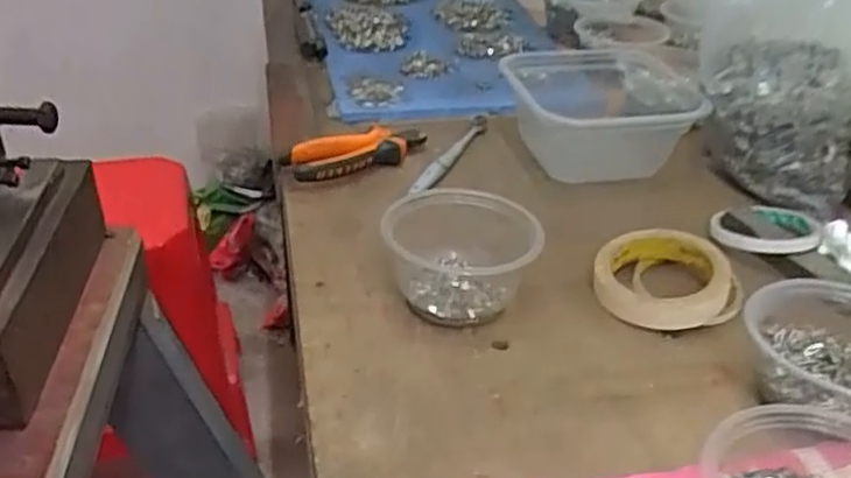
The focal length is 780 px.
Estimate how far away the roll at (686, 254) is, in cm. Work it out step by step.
Opposite edges: (592, 286), (740, 286)
Actual size parallel to the image plane ≈ 11.4 cm
Apparent size = 740 - 592 = 148 px
Distance from the camera = focal length · actual size / apparent size = 780 · 11.4 / 148 = 60.1 cm
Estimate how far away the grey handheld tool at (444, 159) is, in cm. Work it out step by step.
Opposite edges: (487, 117), (414, 193)
Actual size parallel to the image plane ≈ 10.5 cm
Apparent size = √((487 - 414)² + (193 - 117)²) = 105 px
Distance from the camera = focal length · actual size / apparent size = 780 · 10.5 / 105 = 78.0 cm
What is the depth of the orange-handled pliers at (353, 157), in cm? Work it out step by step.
Opposite edges: (280, 165), (427, 135)
Actual size parallel to the image plane ≈ 14.4 cm
Apparent size = √((427 - 280)² + (165 - 135)²) = 150 px
Distance from the camera = focal length · actual size / apparent size = 780 · 14.4 / 150 = 74.9 cm
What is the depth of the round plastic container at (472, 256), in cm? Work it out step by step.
Opposite edges: (380, 234), (545, 234)
Actual size parallel to the image plane ≈ 12.5 cm
Apparent size = 545 - 380 = 165 px
Distance from the camera = focal length · actual size / apparent size = 780 · 12.5 / 165 = 59.1 cm
